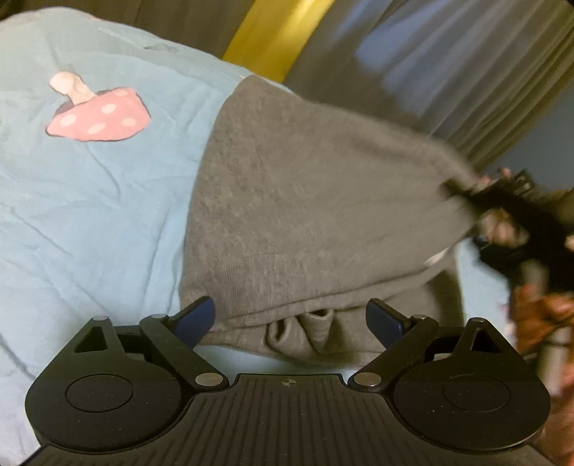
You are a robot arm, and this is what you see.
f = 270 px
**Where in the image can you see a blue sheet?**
(x=100, y=200)

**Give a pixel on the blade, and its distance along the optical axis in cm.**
Can't see any blade

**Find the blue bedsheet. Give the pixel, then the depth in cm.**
(x=89, y=214), 14 cm

